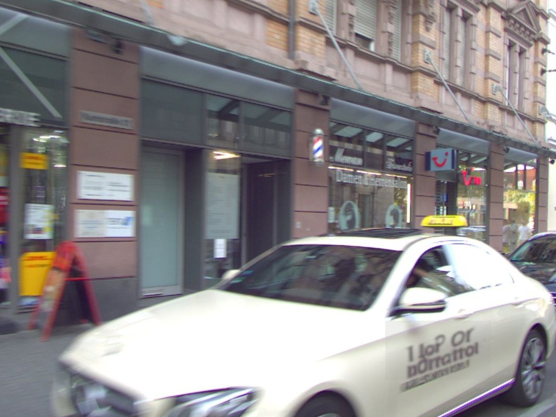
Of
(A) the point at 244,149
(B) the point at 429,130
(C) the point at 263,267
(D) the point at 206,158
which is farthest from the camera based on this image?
(B) the point at 429,130

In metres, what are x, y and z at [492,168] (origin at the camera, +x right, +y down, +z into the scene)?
(6.28, -1.13, 16.13)

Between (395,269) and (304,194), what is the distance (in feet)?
21.1

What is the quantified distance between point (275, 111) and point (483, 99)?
9393 millimetres

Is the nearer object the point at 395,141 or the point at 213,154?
the point at 213,154

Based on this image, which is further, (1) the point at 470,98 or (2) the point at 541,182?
(2) the point at 541,182

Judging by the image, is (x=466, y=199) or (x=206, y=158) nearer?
(x=206, y=158)

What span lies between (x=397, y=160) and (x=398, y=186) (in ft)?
3.56

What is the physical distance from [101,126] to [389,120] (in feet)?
23.8

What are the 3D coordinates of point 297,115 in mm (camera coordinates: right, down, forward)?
(341, -1658, 9697)

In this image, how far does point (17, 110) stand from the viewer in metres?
5.89

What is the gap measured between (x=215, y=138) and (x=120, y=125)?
2.39m

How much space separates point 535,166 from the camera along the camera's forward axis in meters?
19.3

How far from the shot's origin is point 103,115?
6.74 metres

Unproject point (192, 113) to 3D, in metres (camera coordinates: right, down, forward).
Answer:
(-1.33, -1.42, 7.99)

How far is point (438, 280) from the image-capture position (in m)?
3.99

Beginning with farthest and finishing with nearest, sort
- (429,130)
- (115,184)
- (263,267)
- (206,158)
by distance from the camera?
(429,130), (206,158), (115,184), (263,267)

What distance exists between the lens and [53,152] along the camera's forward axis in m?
6.75

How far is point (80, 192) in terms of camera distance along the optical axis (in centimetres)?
654

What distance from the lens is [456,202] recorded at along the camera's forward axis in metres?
15.4

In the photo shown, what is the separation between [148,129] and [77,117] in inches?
43.4

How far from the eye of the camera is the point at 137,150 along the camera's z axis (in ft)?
25.6

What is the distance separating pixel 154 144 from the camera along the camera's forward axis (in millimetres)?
8035
